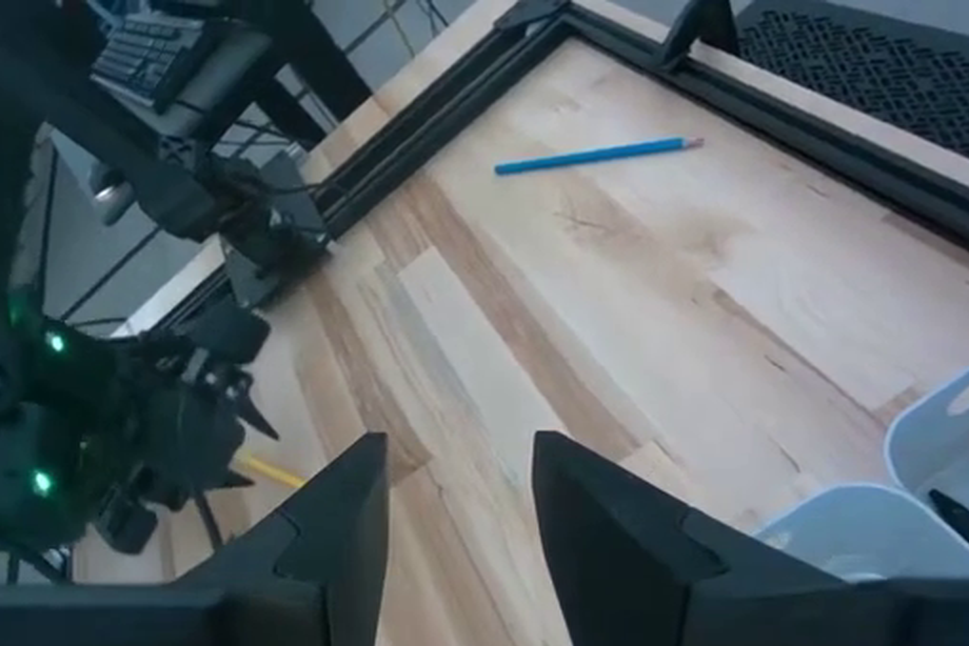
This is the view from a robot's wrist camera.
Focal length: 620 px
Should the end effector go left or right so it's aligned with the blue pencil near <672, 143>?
Going by the photo, right.

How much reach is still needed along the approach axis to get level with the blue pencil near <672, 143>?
Looks like 0.389 meters.

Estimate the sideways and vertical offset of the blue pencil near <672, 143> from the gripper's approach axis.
The gripper should go 0.192 meters right and 0.035 meters up.

